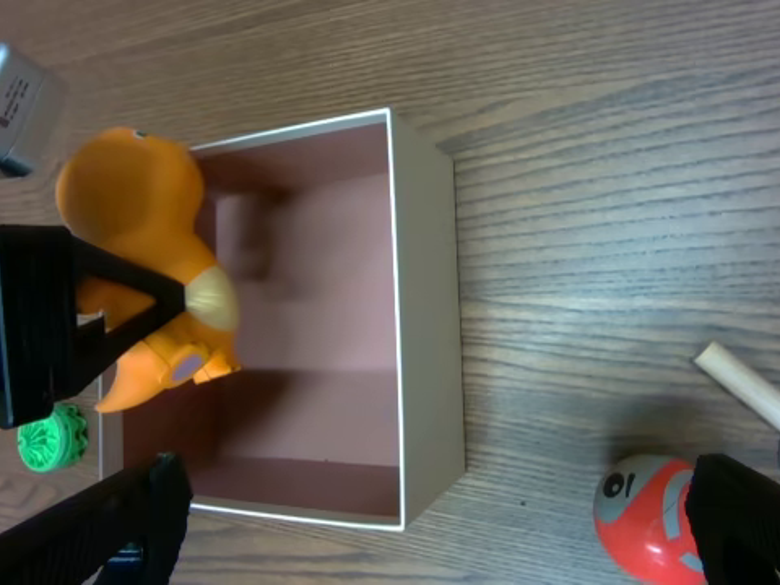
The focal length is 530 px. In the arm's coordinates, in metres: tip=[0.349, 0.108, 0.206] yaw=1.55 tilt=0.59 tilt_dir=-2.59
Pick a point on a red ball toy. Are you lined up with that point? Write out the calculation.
Red ball toy: at (647, 538)
Where the gripper would land: (563, 372)
Error right in the picture ≈ 0.041 m
Error up in the picture ≈ -0.064 m
Picture right, in the arm's axes = (cos(yaw), sin(yaw)) = (cos(1.55), sin(1.55)) = (0.021, 1.000)
Picture up, in the arm's axes = (-sin(yaw), cos(yaw)) = (-1.000, 0.021)
Move = error right * picture right + error up * picture up = 0.041 * (0.021, 1.000) + (-0.064) * (-1.000, 0.021) = (0.065, 0.040) m
New position = tip + move = (0.349, 0.108) + (0.065, 0.040) = (0.414, 0.148) m
Length of the move = sqrt(0.065^2 + 0.040^2) = 0.076 m
Lined up (within 0.02 m)? 0.076 >= 0.02, so no
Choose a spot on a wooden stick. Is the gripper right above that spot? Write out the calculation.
Wooden stick: at (733, 374)
Where the gripper would land: (563, 372)
Error right in the picture ≈ 0.082 m
Error up in the picture ≈ 0.003 m
Picture right, in the arm's axes = (cos(yaw), sin(yaw)) = (cos(1.55), sin(1.55)) = (0.021, 1.000)
Picture up, in the arm's axes = (-sin(yaw), cos(yaw)) = (-1.000, 0.021)
Move = error right * picture right + error up * picture up = 0.082 * (0.021, 1.000) + 0.003 * (-1.000, 0.021) = (-0.001, 0.082) m
New position = tip + move = (0.349, 0.108) + (-0.001, 0.082) = (0.348, 0.190) m
Length of the move = sqrt((-0.001)^2 + 0.082^2) = 0.082 m
Lined up (within 0.02 m)? 0.082 >= 0.02, so no
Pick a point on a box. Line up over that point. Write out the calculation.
Box: at (317, 439)
Where the gripper would land: (563, 372)
Error right in the picture ≈ -0.160 m
Error up in the picture ≈ -0.050 m
Picture right, in the arm's axes = (cos(yaw), sin(yaw)) = (cos(1.55), sin(1.55)) = (0.021, 1.000)
Picture up, in the arm's axes = (-sin(yaw), cos(yaw)) = (-1.000, 0.021)
Move = error right * picture right + error up * picture up = -0.160 * (0.021, 1.000) + (-0.050) * (-1.000, 0.021) = (0.047, -0.161) m
New position = tip + move = (0.349, 0.108) + (0.047, -0.161) = (0.396, -0.053) m
Length of the move = sqrt(0.047^2 + (-0.161)^2) = 0.168 m
Already lined up (within 0.02 m)? 0.168 >= 0.02, so no
